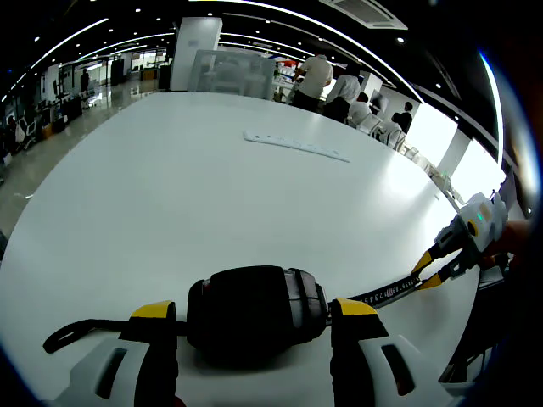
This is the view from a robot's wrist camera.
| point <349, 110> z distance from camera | 96 in |
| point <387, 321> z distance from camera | 6 in |
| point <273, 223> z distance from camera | 9 in |
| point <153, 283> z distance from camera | 5 in |
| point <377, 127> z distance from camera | 105 in |
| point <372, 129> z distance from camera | 98 in |
